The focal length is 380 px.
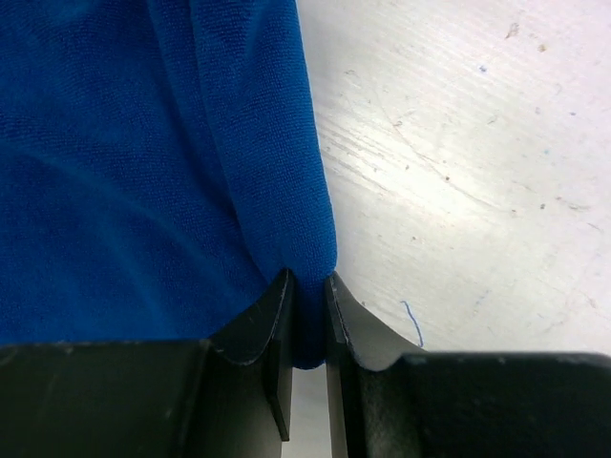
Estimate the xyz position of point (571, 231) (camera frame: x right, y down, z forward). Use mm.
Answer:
(118, -2, 169)

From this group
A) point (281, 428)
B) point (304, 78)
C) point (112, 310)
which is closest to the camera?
point (281, 428)

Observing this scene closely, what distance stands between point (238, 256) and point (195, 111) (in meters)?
0.061

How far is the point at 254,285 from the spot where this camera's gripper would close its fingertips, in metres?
0.025

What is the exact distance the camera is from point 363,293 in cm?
16.8

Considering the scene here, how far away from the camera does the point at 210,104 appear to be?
0.140 m

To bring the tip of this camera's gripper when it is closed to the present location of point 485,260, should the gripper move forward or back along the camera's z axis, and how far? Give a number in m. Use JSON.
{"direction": "forward", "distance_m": 0.020}

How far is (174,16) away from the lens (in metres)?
0.144

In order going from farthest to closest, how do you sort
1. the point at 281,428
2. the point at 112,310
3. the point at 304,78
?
the point at 112,310, the point at 304,78, the point at 281,428

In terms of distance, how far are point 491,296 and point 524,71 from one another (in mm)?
100

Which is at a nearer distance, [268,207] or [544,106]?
[268,207]

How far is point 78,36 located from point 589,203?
9.04 inches

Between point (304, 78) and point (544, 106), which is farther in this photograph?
point (544, 106)

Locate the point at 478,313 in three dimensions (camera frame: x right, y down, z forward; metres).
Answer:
(0.076, 0.036, 0.172)

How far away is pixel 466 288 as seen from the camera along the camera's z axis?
170mm

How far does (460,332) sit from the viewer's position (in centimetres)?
17.2

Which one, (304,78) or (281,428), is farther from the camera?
(304,78)

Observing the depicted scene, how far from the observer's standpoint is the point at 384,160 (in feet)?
0.532

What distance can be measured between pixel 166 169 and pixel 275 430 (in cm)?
11.6

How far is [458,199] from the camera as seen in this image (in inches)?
6.52

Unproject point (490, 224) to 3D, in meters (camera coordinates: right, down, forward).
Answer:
(0.079, -0.005, 0.167)

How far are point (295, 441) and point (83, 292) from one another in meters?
0.117

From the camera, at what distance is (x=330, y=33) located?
0.155m

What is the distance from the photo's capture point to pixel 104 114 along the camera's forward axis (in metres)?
0.152

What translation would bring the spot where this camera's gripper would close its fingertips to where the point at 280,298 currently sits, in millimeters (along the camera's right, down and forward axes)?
(-8, 1, -38)

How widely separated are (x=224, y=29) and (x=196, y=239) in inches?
3.18

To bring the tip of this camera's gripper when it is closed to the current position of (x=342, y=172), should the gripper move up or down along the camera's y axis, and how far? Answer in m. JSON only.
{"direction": "up", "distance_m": 0.045}
